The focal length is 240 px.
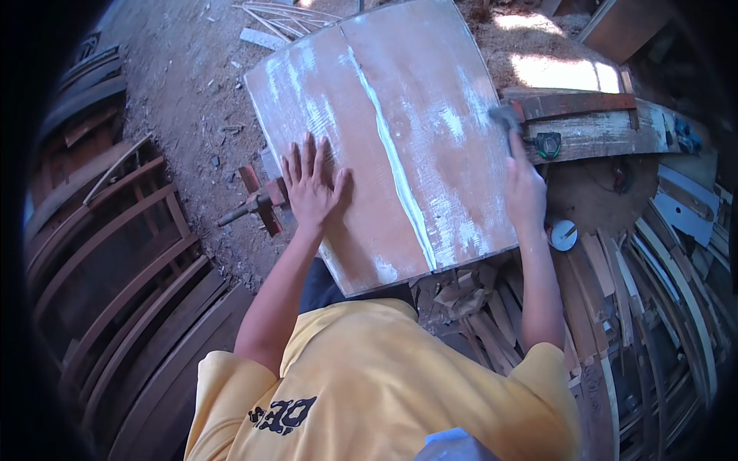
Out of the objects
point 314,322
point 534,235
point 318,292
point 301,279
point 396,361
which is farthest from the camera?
point 318,292

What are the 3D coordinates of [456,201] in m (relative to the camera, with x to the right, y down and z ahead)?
(0.144, -0.080, 0.472)

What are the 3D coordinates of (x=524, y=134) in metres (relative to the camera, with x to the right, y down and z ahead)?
(0.333, -0.255, 0.459)

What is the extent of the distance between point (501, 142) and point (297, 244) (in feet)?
1.470

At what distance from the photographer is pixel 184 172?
1078 millimetres

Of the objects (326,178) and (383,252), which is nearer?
(326,178)

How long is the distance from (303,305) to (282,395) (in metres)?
0.397

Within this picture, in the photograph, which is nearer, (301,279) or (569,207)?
(301,279)

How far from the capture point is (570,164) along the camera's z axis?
1.087 meters

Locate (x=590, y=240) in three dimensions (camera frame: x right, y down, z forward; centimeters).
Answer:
(149.0, 0.3, 125.0)

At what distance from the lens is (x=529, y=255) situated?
1.161ft

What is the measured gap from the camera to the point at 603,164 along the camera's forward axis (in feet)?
3.537

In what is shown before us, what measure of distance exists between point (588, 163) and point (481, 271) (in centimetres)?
108.9

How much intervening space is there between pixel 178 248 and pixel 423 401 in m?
1.820

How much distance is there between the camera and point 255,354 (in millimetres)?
271

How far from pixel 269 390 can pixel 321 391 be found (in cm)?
8.2

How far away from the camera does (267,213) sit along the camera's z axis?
537mm

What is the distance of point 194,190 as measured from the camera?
1.160m

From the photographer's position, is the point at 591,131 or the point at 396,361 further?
the point at 591,131

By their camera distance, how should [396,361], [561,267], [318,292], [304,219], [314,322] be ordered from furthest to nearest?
[561,267]
[318,292]
[314,322]
[304,219]
[396,361]

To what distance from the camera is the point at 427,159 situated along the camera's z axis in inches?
17.31

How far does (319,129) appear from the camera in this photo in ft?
1.375

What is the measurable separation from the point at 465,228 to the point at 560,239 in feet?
3.270
